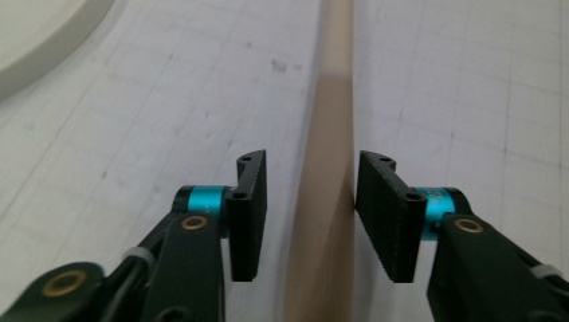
Let me know the depth of the handle @ (329, 134). (in millimetres) Roughly is fine. 110 mm
What's the z-distance of the spot at pixel (236, 63) from the camera? (in millimetres) Roughly is fine. 150 mm
What is the distance between the spot at pixel (126, 12) and the handle @ (329, 134), measured point to point? (in millimetres) Roughly is fine. 140 mm
